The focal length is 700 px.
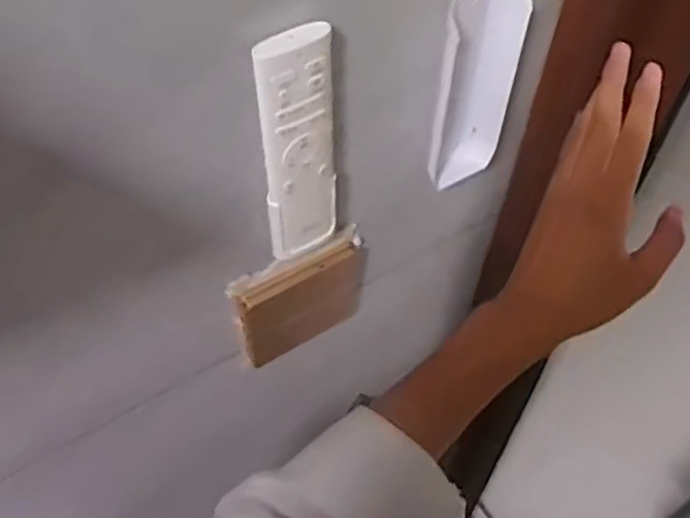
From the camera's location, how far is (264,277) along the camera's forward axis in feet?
1.445

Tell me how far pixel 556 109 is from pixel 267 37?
27.1cm

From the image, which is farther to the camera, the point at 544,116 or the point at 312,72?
the point at 544,116

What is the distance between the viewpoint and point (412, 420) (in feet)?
1.382

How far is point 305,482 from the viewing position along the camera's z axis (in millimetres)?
416

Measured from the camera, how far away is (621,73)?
40.8 cm

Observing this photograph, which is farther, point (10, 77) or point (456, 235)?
point (456, 235)

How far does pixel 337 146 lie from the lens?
39.3cm

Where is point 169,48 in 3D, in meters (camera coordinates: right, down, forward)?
(-0.072, -0.087, 0.289)

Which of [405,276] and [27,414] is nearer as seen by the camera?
[27,414]

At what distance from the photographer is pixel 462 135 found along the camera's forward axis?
45.4cm

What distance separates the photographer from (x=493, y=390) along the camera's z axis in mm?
421

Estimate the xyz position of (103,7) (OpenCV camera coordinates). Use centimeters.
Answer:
(-8.9, -9.2, 25.8)

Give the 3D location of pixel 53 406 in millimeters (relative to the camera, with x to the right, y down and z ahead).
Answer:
(-168, 85, 404)

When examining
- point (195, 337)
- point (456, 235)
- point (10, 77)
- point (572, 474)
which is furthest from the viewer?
point (572, 474)

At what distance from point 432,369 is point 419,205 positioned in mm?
129

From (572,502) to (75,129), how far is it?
2.786ft

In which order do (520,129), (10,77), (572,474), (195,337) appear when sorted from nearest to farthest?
1. (10,77)
2. (195,337)
3. (520,129)
4. (572,474)

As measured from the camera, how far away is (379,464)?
0.415m

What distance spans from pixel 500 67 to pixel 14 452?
364 millimetres

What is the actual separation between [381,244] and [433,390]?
12.8 centimetres

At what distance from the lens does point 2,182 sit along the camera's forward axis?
29.2 cm

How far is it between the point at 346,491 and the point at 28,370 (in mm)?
191
